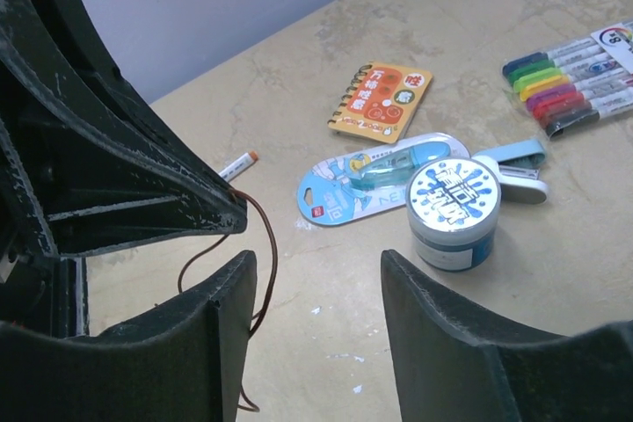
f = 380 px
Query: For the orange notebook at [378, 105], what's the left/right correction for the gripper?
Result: Right: 6.2 cm.
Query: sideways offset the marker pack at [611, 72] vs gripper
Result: Right: 26.5 cm.
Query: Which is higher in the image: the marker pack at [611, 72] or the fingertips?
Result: The marker pack at [611, 72].
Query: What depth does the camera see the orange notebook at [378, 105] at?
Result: 40.8 cm.
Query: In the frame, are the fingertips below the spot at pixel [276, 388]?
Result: No.
